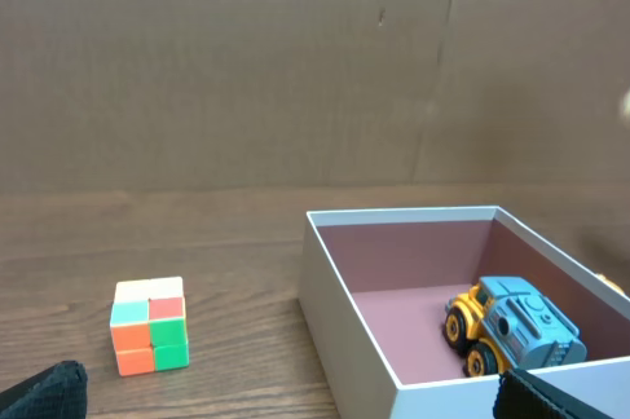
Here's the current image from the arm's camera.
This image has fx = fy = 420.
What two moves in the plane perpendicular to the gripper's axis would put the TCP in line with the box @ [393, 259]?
right 9.5 cm, down 12.7 cm

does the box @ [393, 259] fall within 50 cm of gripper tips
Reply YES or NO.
YES

